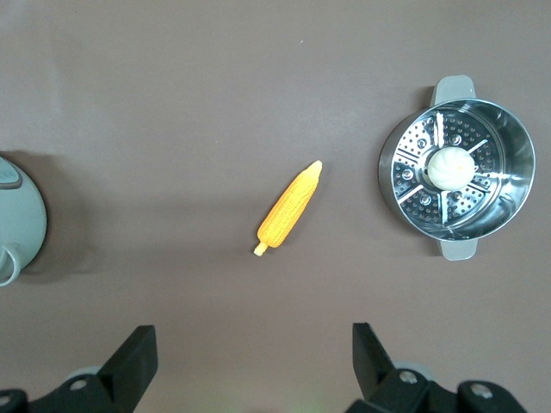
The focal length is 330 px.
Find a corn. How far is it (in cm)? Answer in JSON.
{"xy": [287, 210], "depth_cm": 60.7}
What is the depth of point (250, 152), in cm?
63.0
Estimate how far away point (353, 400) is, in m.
0.70
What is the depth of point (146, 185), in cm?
64.3
